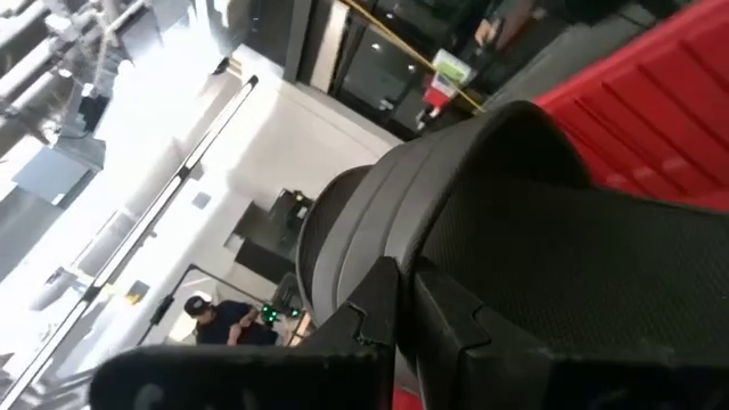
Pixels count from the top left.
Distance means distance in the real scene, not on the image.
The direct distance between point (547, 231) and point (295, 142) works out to 473.5 centimetres.
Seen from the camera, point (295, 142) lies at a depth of 469.8 centimetres.
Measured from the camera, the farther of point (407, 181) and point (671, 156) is point (671, 156).
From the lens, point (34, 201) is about 256.0 centimetres away.
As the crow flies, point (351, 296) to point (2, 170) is 310.2 centimetres.
